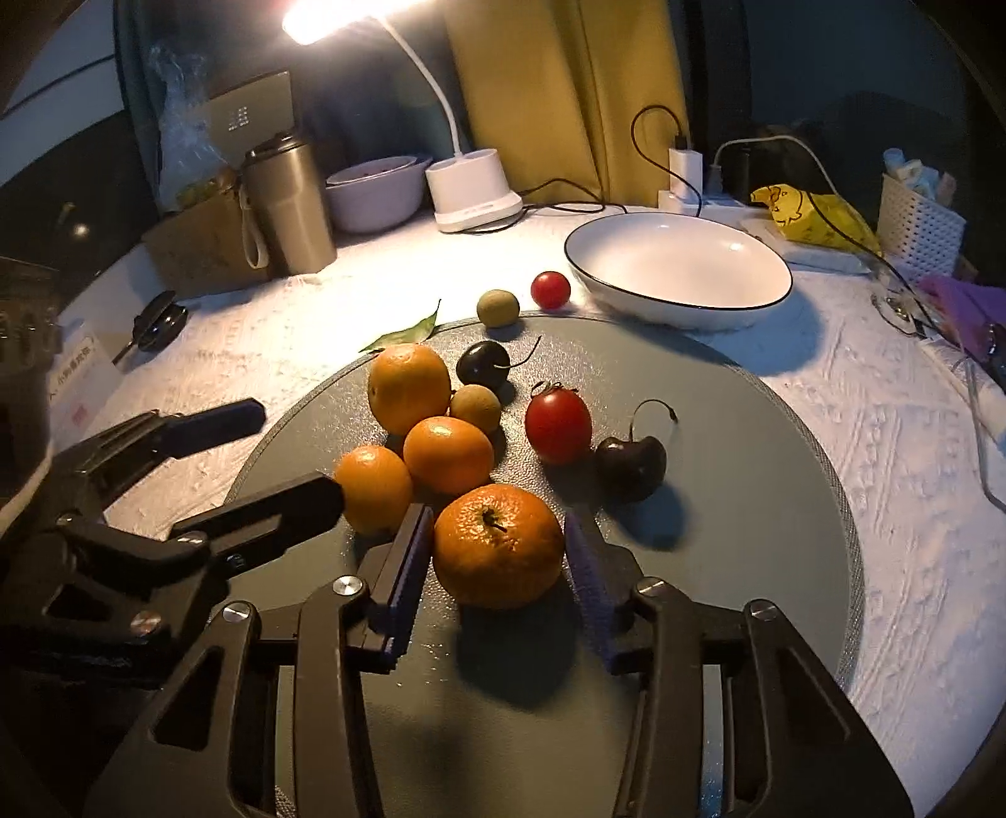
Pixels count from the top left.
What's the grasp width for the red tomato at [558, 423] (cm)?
2.8 centimeters.
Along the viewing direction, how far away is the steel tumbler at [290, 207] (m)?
0.319 meters.
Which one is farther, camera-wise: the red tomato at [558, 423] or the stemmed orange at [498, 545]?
The red tomato.
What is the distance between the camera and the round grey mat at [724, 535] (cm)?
12.9 centimeters.
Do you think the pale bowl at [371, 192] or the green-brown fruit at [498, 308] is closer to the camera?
The green-brown fruit.
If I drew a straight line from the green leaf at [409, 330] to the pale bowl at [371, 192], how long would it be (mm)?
240 millimeters.
